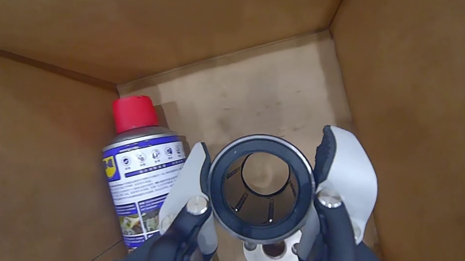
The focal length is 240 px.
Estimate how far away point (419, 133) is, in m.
0.119
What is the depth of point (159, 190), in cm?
17.6
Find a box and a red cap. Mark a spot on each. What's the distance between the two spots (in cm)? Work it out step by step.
Box: at (287, 17), depth: about 17.8 cm
Red cap: at (134, 111), depth: about 18.7 cm
Gap across the image: about 14.1 cm
Depth gap = 18.7 - 17.8 = 0.9 cm
Straight-line distance = sqrt(gap across the image^2 + depth gap^2) = sqrt(14.1^2 + 0.9^2) = 14.1 cm
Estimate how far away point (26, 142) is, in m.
0.134
